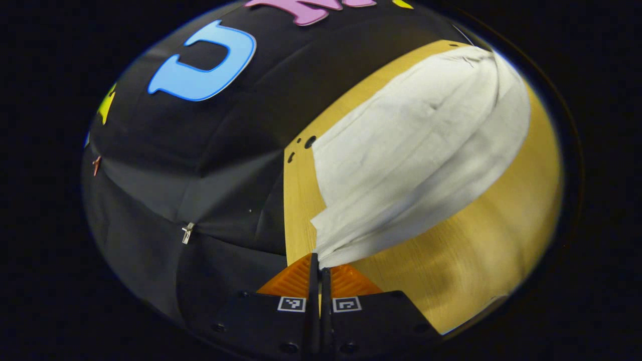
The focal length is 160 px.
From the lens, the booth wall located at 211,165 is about 0.545 metres away.
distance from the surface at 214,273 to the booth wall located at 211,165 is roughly 0.544 metres
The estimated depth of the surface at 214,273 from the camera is 0.493 metres.
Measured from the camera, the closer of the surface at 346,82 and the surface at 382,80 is the surface at 382,80.
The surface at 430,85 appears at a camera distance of 0.221 metres.
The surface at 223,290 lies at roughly 0.483 metres from the camera.
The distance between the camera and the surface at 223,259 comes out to 0.535 metres.
